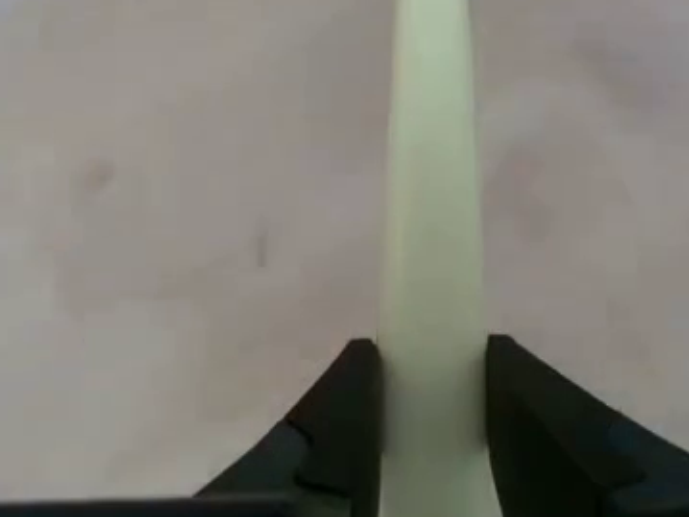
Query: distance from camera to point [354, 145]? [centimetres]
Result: Roughly 18.6 centimetres.
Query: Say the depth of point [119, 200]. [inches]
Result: Roughly 7.1 inches.
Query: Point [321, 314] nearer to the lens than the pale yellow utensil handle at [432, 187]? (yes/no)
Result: No.
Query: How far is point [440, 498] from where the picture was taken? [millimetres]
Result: Roughly 103 millimetres.
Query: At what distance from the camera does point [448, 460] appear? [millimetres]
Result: Roughly 102 millimetres.
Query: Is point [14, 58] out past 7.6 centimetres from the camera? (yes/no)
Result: Yes.
